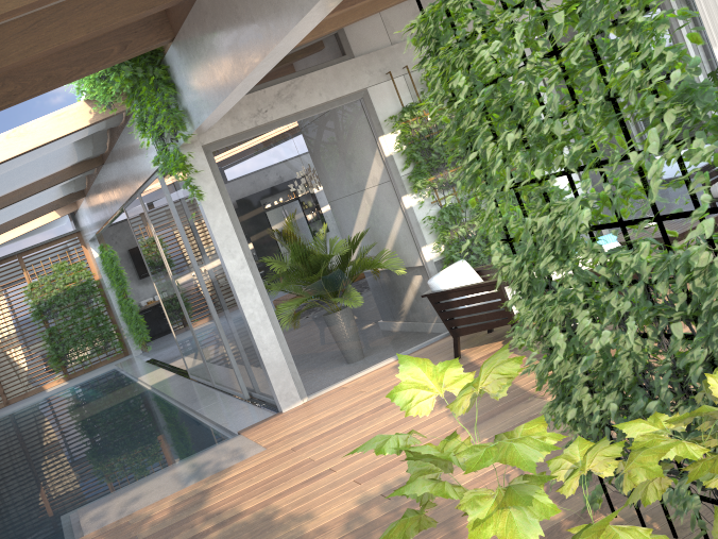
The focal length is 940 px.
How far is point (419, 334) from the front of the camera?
9.61 meters

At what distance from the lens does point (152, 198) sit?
11220 mm

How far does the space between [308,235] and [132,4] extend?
3523 mm

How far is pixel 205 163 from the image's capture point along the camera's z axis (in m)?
8.88

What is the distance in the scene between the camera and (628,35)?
2.90 m

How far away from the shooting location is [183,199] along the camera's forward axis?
10023mm

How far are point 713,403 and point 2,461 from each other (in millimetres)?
12129

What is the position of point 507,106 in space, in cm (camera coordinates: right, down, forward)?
(58, -64, 367)

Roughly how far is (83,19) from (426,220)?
4.39m

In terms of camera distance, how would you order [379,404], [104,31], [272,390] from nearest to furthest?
[104,31], [379,404], [272,390]

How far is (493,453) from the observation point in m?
1.44

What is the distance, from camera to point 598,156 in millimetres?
3241

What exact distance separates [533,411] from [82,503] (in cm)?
481

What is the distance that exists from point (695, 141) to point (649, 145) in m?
0.14

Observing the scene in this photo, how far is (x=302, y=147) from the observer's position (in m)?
9.28

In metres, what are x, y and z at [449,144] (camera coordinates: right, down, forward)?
(0.40, -0.55, 4.11)

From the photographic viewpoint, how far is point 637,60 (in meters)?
2.81

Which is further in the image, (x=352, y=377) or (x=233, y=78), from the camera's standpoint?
(x=352, y=377)

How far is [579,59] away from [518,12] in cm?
27

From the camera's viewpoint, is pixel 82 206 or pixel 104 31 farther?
pixel 82 206

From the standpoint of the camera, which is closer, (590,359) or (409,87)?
(590,359)

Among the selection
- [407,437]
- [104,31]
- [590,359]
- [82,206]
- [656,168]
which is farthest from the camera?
[82,206]

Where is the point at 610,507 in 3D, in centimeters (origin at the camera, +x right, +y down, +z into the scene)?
(109, 103, 420)
